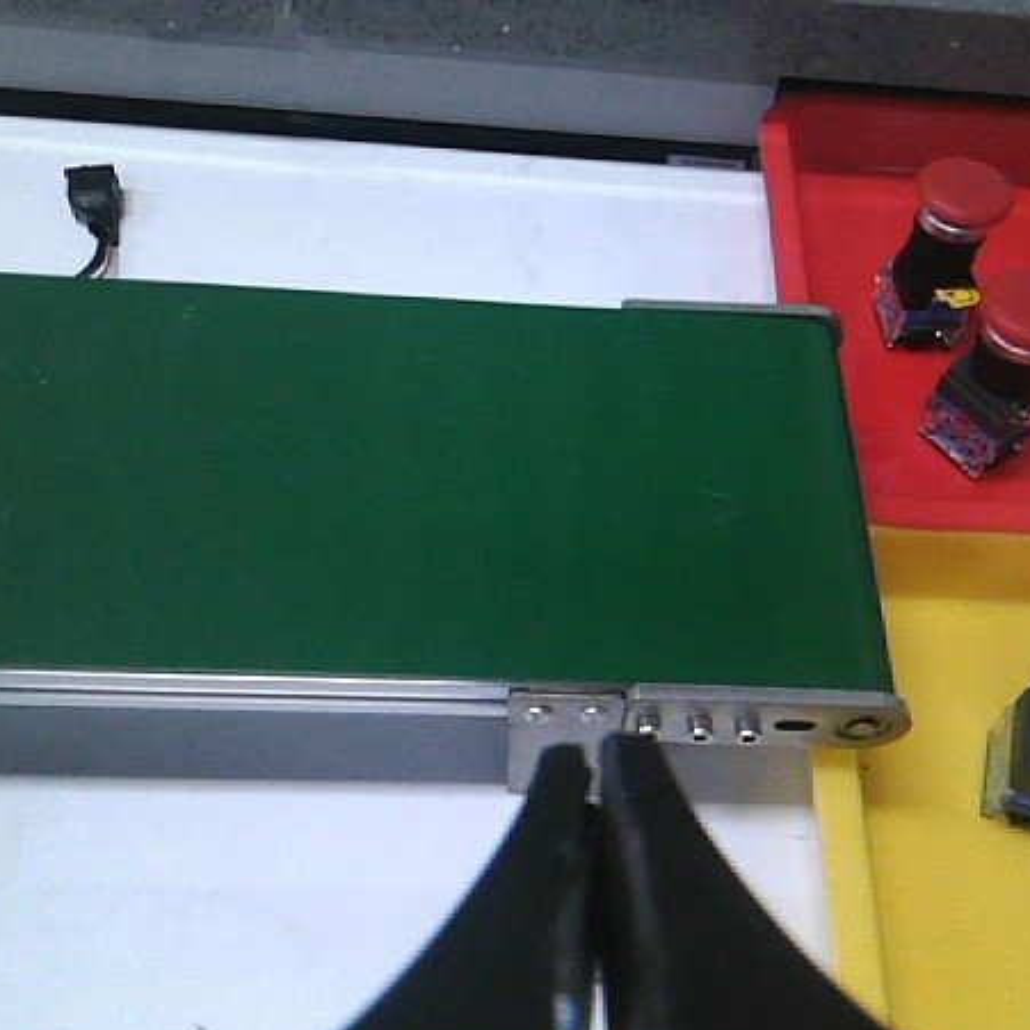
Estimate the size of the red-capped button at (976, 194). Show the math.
True span ≈ 3.5 cm
Edge pixels: (921, 194), (1012, 194)
Apparent span = 1012 - 921 = 91 px
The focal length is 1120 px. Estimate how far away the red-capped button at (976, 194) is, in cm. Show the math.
Distance from the camera = focal length × true span / apparent span = 1120 × 3.5 / 91 = 43.1 cm
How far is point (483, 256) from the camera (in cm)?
51.4
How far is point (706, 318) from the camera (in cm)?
40.0
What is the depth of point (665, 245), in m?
0.527
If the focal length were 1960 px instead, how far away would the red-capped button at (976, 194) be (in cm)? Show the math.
Distance from the camera = focal length × true span / apparent span = 1960 × 3.5 / 91 = 75.4 cm
